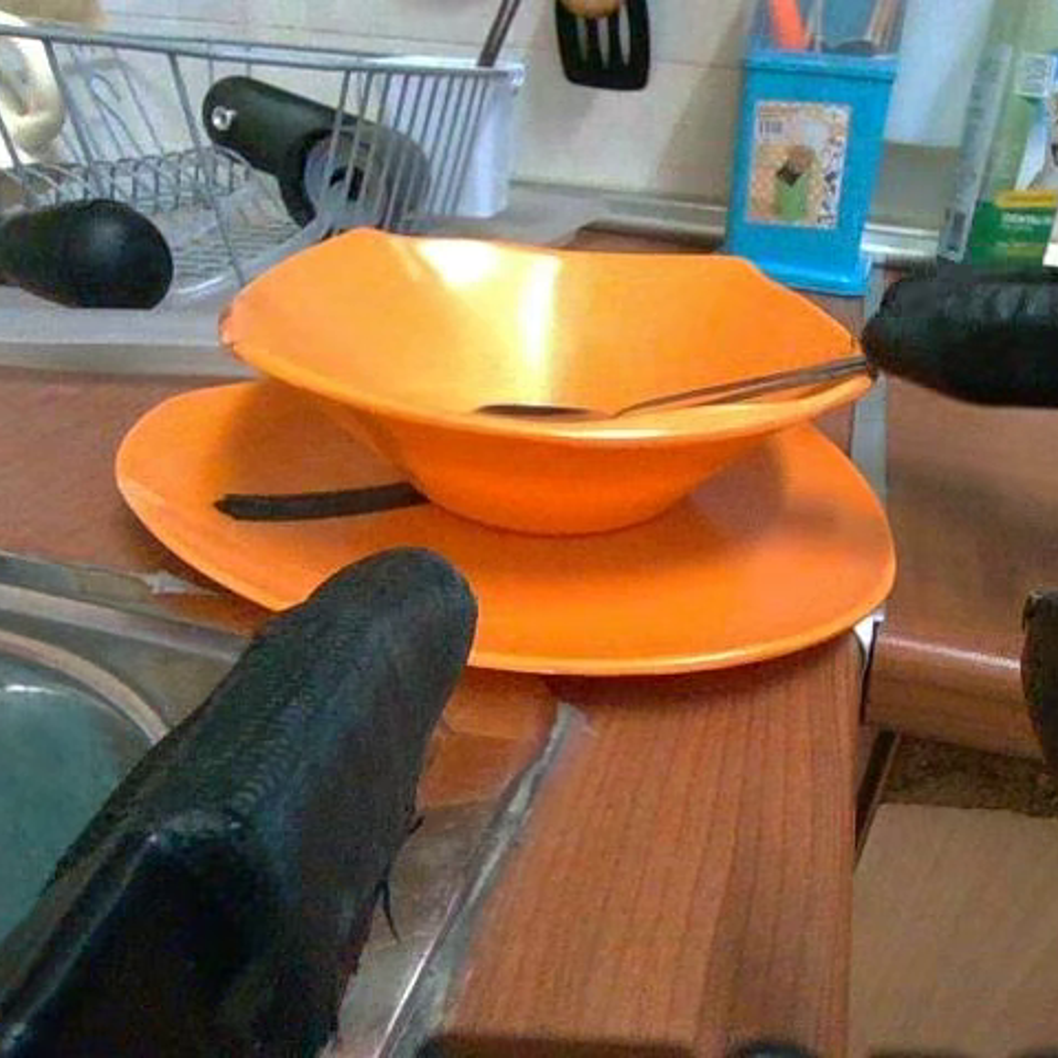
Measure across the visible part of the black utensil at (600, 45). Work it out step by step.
Actual size ≈ 7.1 cm
Opposite edges: (560, 45), (649, 45)
Apparent size = 649 - 560 = 89 px
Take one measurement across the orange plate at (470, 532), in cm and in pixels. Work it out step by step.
Actual size ≈ 21.0 cm
Opposite edges: (131, 505), (893, 567)
Apparent size = √((893 - 131)² + (567 - 505)²) = 765 px
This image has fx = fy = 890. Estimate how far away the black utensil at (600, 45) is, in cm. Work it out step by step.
Distance = focal length × actual size / apparent size = 890 × 7.1 / 89 = 71.0 cm
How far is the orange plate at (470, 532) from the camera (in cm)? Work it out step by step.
Distance = focal length × actual size / apparent size = 890 × 21.0 / 765 = 24.4 cm
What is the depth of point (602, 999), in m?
0.149
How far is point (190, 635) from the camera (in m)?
0.215
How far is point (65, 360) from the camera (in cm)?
36.0
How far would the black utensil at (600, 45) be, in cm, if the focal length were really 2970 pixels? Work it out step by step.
Distance = focal length × actual size / apparent size = 2970 × 7.1 / 89 = 236.9 cm
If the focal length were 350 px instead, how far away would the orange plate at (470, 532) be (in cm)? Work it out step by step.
Distance = focal length × actual size / apparent size = 350 × 21.0 / 765 = 9.6 cm
